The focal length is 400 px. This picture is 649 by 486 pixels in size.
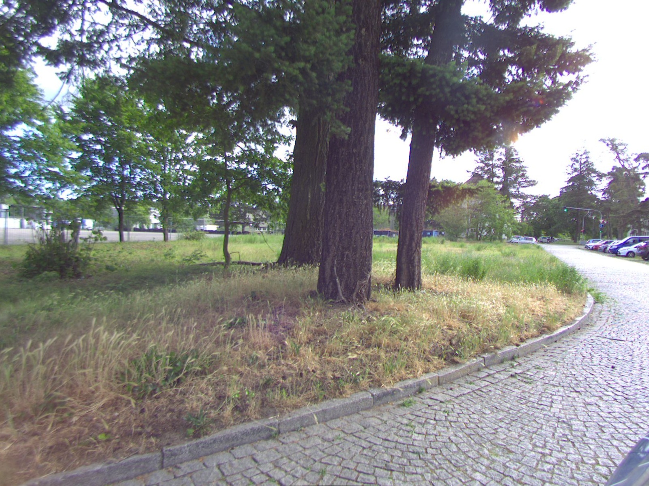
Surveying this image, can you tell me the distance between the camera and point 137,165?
2627cm

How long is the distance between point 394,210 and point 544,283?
4376 millimetres

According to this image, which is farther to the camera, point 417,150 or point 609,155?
point 609,155

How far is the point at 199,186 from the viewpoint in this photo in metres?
10.4

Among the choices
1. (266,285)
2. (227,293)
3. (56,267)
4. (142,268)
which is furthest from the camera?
(142,268)

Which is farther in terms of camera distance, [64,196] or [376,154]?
[64,196]

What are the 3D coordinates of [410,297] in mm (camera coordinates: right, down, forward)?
(1408, 866, 6579)

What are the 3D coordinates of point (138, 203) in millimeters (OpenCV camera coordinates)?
(-11752, -2379, 25618)

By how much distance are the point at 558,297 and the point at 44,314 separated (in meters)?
9.12

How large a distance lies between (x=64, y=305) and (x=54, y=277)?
3.37 meters

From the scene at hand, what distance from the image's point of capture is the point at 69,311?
5287 mm

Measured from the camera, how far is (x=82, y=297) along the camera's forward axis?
20.5 ft

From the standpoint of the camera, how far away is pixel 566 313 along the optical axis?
23.8 ft

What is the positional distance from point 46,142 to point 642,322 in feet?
70.1

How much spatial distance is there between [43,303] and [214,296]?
272cm

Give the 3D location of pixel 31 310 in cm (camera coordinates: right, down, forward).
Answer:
(-401, 89, 560)

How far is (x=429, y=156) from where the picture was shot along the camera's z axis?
23.1 feet

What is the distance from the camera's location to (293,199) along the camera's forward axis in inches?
348

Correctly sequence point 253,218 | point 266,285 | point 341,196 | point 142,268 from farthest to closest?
1. point 253,218
2. point 142,268
3. point 266,285
4. point 341,196

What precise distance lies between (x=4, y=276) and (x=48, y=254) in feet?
4.16

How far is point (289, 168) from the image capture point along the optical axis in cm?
975

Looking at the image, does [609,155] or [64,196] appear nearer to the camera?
[64,196]

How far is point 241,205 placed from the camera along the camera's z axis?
12.3m
